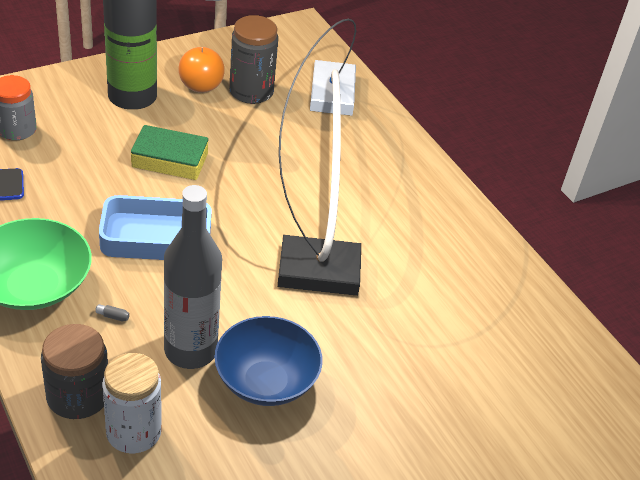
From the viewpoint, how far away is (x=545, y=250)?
2.63m

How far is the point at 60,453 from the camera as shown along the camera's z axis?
134.9cm

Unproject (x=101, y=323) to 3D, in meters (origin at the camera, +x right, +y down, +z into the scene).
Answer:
(-0.316, 0.121, 1.507)

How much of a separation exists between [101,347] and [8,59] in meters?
1.84

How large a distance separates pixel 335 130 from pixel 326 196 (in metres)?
0.14

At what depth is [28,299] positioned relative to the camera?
4.983ft

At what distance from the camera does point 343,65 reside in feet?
6.22

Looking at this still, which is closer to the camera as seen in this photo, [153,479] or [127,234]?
[153,479]

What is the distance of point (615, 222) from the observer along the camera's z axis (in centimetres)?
273.5

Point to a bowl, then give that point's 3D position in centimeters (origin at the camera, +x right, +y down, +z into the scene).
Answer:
(40, 262), at (-42.1, 3.4, 157.1)

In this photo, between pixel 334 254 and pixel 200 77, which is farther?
pixel 200 77

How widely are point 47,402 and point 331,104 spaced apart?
783 mm

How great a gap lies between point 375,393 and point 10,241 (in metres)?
0.59

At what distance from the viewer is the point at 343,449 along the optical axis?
139.7 centimetres

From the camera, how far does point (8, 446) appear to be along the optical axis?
2075 millimetres

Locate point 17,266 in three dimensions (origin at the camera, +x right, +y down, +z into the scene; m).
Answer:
(-0.453, 0.040, 1.561)

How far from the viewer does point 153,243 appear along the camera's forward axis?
158.1 cm

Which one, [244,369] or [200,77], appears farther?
[200,77]
